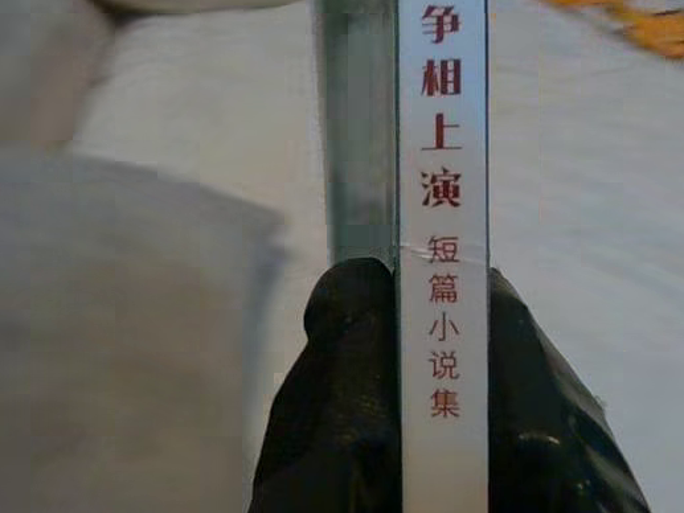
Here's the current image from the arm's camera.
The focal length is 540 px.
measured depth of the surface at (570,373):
0.067 metres.
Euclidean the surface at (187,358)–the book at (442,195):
0.190 metres.
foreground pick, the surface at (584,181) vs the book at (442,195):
The book at (442,195).
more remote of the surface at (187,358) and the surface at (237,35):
The surface at (237,35).
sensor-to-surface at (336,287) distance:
0.082 metres.
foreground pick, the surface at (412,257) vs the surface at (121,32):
The surface at (412,257).
